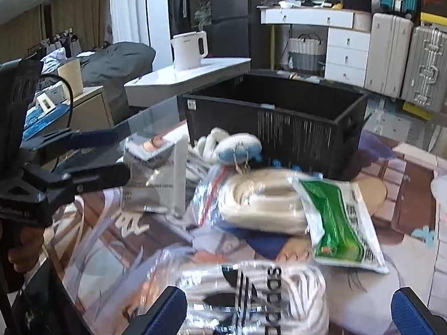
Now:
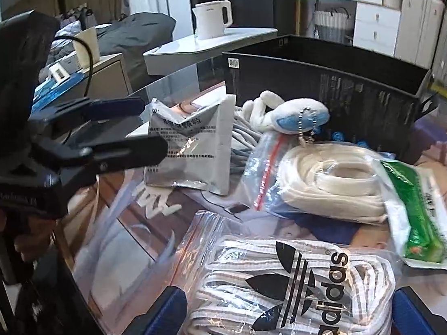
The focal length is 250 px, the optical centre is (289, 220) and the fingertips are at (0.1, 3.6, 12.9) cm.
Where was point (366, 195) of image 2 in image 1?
[291, 210]
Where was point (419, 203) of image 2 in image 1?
[333, 213]
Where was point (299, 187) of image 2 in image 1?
[233, 207]
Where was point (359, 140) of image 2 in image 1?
[293, 164]
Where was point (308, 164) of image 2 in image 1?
[242, 189]
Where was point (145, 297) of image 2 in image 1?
[121, 299]
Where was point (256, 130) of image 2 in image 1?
[207, 162]
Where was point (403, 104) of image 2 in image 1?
[324, 130]
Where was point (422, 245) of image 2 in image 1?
[333, 246]
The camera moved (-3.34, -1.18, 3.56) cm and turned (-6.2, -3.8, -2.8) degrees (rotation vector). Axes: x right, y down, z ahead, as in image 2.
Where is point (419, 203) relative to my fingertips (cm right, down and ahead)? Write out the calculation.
Match in image 1: (333, 213)
Lens distortion: too large to triangulate
Depth by eye ≈ 13.6 cm
Right of the camera ≈ 7.8 cm
Down from the camera ≈ -1.0 cm
From the fingertips = (right, down, depth) − fingertips = (7.8, -1.0, 13.6) − (0.1, 3.6, 12.9) = (7.7, -4.6, 0.7) cm
Between the fingers? no
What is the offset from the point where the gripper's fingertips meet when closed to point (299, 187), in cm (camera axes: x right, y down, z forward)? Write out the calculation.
Match in image 1: (233, 207)
Lens distortion: small
Corrected for the turn = (233, 207) rotated by (6.2, 3.8, 2.8) degrees = (251, 178)
Disparity in x = 251 − 299 = -48 px
Pixels from centre = 251 − 289 = -38 px
Depth = (focal length × move right − pixels from centre × move ahead) / disparity = (250 × (-3.34) − (-38) × 3.56) / (-48) = (-835 − (-135.28)) / (-48) = -699.72 / (-48) = 14.6 cm
Right of the camera = (x − centre x) × depth / focal length = (299 − 289) × 14.6 / 250 = 0.6 cm
Down from the camera = (y − centre y) × depth / focal length = (187 − 220) × 14.6 / 250 = -1.9 cm
From the fingertips = (right, down, depth) − fingertips = (0.6, -1.9, 14.6) − (0.1, 3.6, 12.9) = (0.5, -5.5, 1.7) cm
Between the fingers? no
